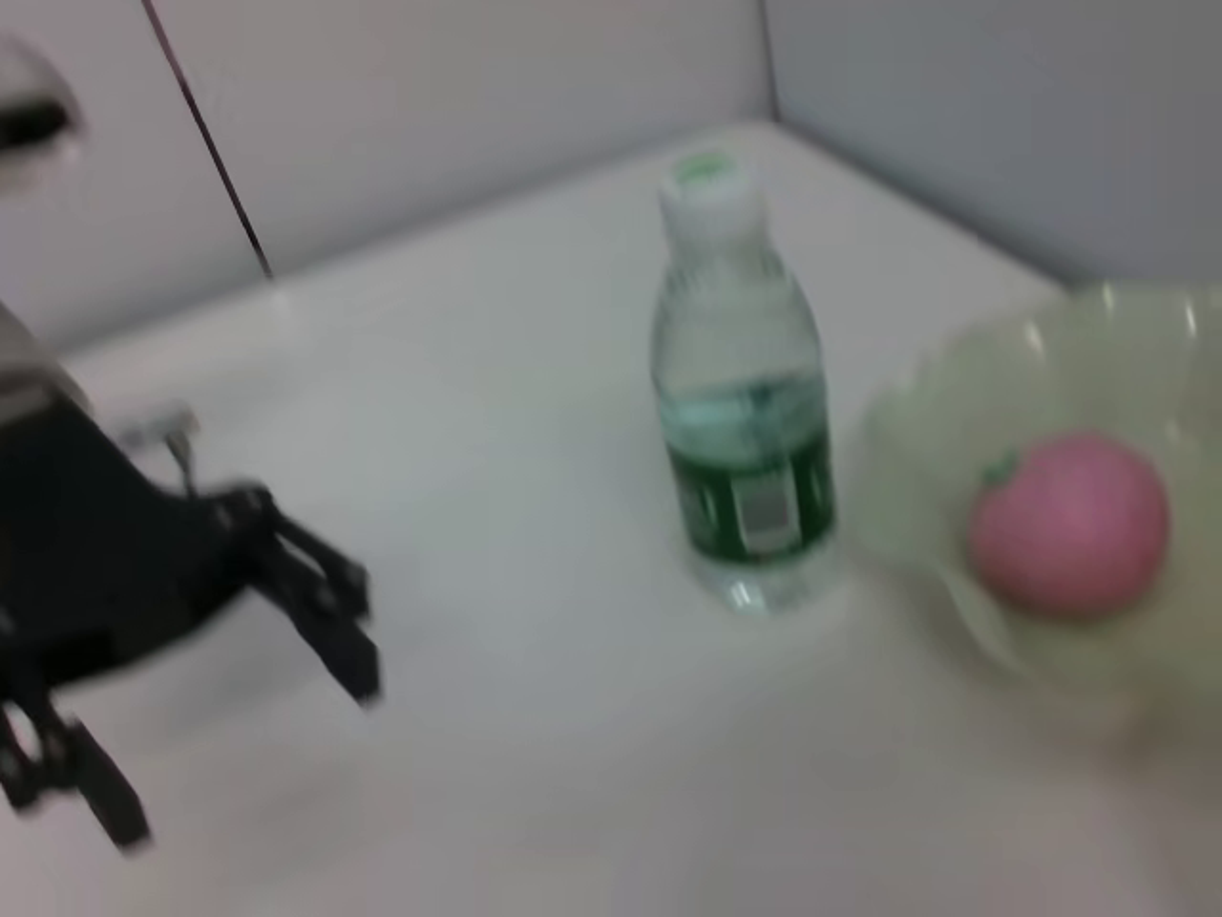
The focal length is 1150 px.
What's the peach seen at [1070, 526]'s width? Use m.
0.066

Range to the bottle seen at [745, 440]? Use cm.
38.9

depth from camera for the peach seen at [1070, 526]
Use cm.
38.5

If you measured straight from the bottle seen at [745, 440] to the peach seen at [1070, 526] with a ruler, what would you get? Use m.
0.110

